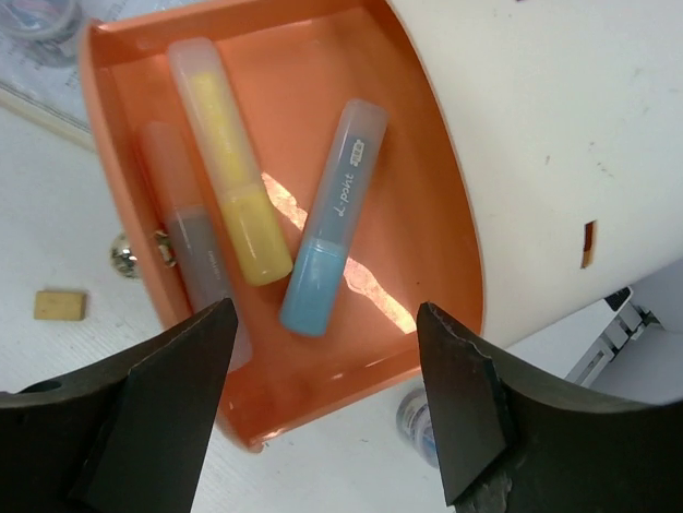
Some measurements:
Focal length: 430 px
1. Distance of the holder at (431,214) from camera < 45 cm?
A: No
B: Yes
B
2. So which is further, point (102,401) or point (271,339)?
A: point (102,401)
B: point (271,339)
B
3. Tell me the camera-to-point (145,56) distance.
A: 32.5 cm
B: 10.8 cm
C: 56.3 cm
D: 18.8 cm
D
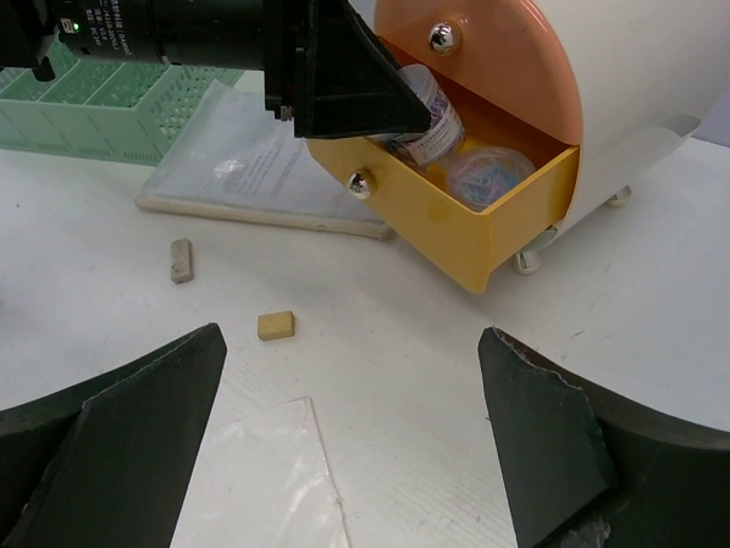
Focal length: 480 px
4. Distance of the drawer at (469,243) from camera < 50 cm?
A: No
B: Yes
B
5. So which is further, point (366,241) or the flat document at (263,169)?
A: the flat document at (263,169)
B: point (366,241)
A
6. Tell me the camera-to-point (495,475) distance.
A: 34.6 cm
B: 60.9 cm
A
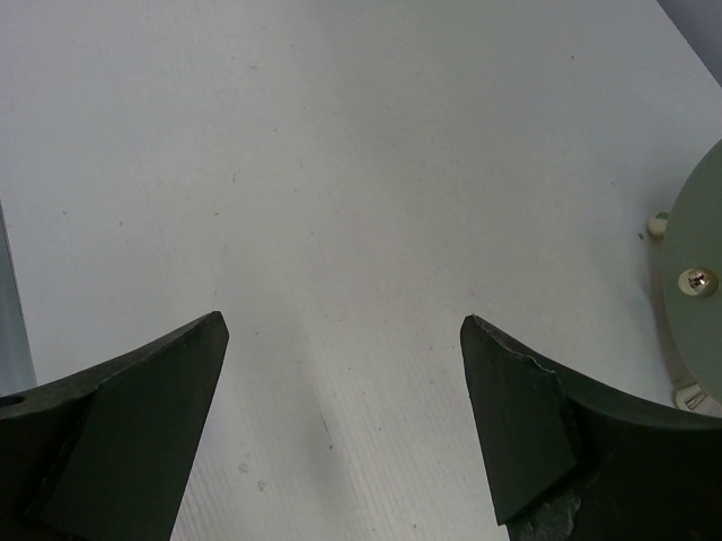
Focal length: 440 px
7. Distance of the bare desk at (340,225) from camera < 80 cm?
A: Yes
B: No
A
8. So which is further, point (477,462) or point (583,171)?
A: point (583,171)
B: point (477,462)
A
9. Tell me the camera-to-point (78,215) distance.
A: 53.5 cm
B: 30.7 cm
B
